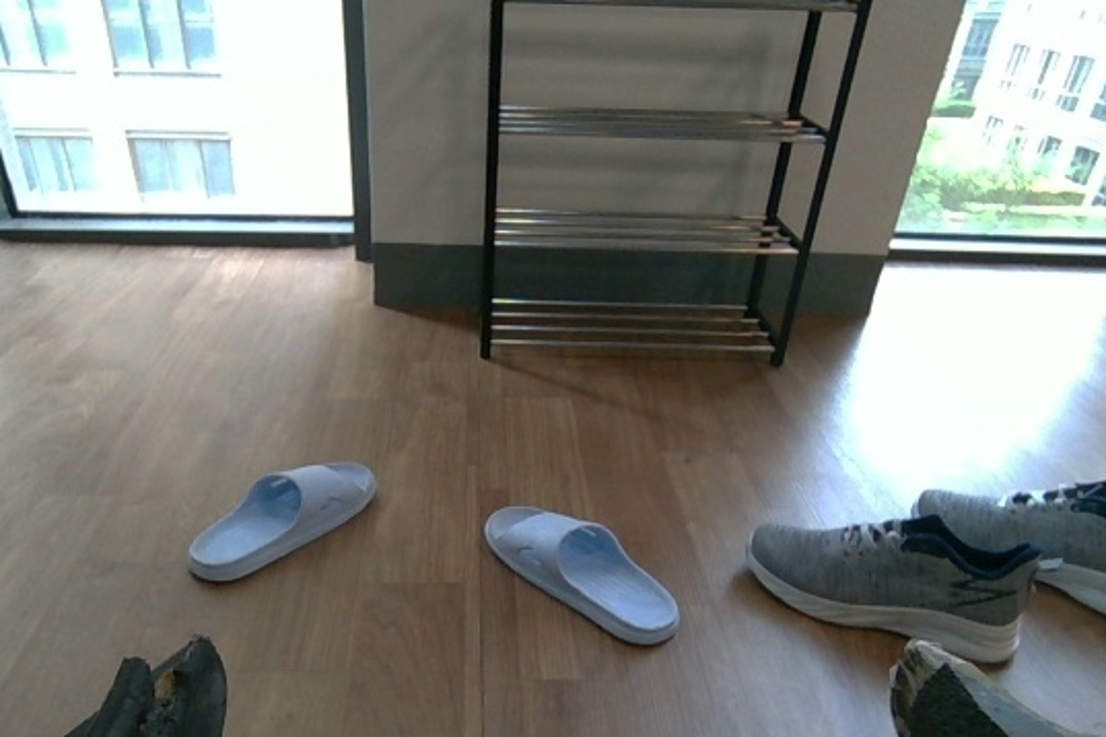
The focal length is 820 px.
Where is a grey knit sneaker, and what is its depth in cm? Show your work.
Location: (901, 575)
Opposite edges: (873, 627), (902, 522)
Size in the image = sqrt((902 - 873)**2 + (627 - 522)**2) = 109 px
Real size ~ 10.9 cm
Distance = focal length * real size / size in the image = 820 * 10.9 / 109 = 82.0 cm
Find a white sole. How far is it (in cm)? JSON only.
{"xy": [975, 641], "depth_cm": 79.0}
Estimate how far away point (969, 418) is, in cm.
120.3
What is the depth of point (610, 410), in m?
1.208
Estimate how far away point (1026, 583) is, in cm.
77.0
